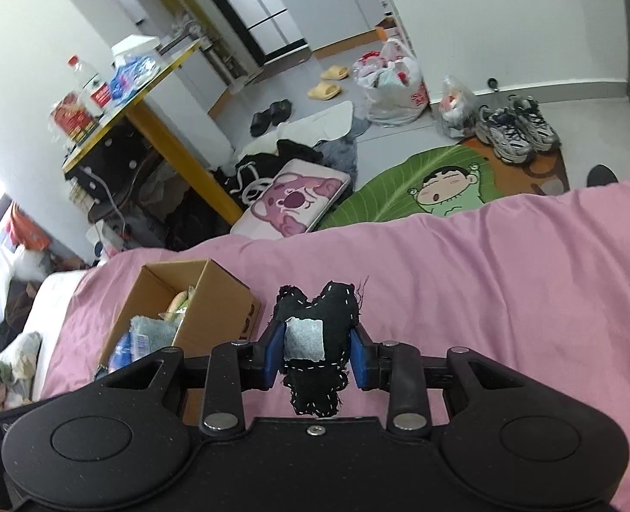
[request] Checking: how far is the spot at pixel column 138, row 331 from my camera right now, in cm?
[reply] Along the camera's viewing axis, the spot at pixel column 138, row 331 is 32.1cm out.
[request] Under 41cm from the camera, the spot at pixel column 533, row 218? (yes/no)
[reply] Yes
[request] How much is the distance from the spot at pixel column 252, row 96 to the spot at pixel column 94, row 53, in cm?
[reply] The direct distance between the spot at pixel column 252, row 96 and the spot at pixel column 94, row 53 works out to 138.8cm.
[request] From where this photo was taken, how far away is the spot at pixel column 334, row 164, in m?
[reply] The camera sees the spot at pixel column 334, row 164 at a depth of 1.207m.
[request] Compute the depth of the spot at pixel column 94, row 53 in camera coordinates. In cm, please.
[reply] In this image, the depth of the spot at pixel column 94, row 53 is roughly 98.2cm.
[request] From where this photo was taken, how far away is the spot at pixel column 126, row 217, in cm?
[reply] The spot at pixel column 126, row 217 has a depth from the camera of 120.3cm.
